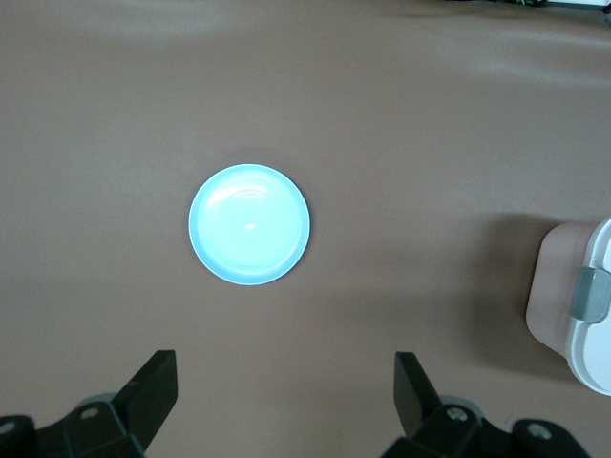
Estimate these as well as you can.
Where along the depth axis is the surface at (480, 163), counting from the camera? Reply in plain English. Answer: The distance between the camera and the surface at (480, 163) comes out to 0.588m.
how far is it the surface at (543, 233) to the surface at (365, 322)
Reply in plain English. Answer: The estimated distance from the surface at (365, 322) to the surface at (543, 233) is 0.324m.
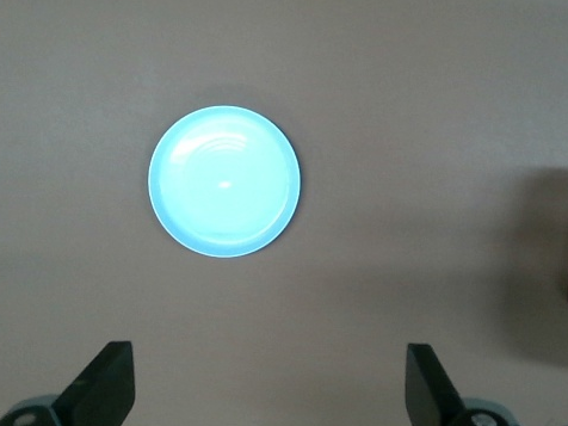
Where along the depth axis is the surface at (316, 76), counting from the camera? Reply in plain English. Answer: The distance between the camera and the surface at (316, 76) comes out to 0.573m.
how far is it the surface at (519, 159) to the surface at (185, 134)
Reply in plain English. Answer: The estimated distance from the surface at (185, 134) to the surface at (519, 159) is 0.424m.
